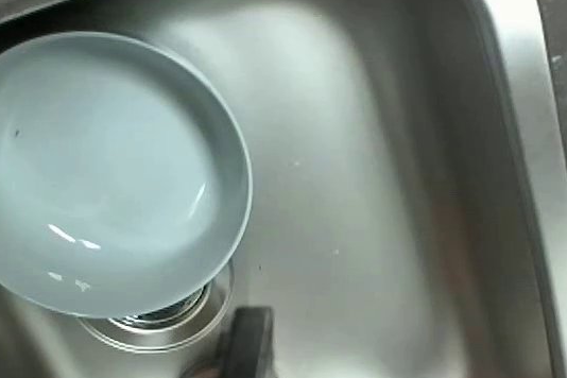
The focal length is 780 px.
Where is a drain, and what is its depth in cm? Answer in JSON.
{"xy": [198, 321], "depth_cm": 57.3}
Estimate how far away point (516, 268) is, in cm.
49.3
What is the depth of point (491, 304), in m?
0.571
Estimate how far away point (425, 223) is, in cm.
57.1
